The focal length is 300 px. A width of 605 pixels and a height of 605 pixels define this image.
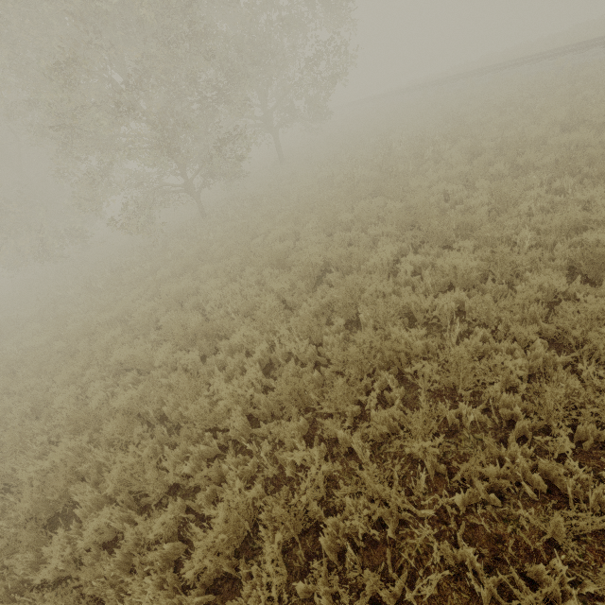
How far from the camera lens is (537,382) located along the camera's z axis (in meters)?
3.47

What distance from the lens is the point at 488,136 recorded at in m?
11.1

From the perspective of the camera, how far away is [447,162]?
10641 mm

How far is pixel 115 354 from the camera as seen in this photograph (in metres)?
6.90

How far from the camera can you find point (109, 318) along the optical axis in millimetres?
9320

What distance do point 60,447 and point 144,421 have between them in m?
1.26

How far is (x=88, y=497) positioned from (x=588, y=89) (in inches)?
739

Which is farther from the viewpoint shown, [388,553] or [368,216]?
[368,216]

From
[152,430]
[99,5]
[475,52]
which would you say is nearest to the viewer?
[152,430]

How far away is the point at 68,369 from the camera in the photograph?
23.3 feet

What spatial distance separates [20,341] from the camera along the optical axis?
11320mm

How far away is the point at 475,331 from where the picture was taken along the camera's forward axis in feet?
15.1

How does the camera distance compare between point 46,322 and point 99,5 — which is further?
point 46,322

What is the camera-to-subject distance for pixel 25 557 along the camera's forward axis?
13.3 feet

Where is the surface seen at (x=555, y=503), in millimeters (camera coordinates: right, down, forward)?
(2410, 1914, 2883)

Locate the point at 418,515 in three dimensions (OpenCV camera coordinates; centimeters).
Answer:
(121, 223, 317)

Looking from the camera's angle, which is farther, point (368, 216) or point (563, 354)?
point (368, 216)

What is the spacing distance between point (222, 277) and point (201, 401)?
439 centimetres

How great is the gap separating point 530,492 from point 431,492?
0.92m

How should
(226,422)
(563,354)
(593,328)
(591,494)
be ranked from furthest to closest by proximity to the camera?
(226,422) > (563,354) > (593,328) > (591,494)

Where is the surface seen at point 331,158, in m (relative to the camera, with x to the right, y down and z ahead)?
(1.54, -7.71, 16.19)

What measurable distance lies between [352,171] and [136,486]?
12.6 m
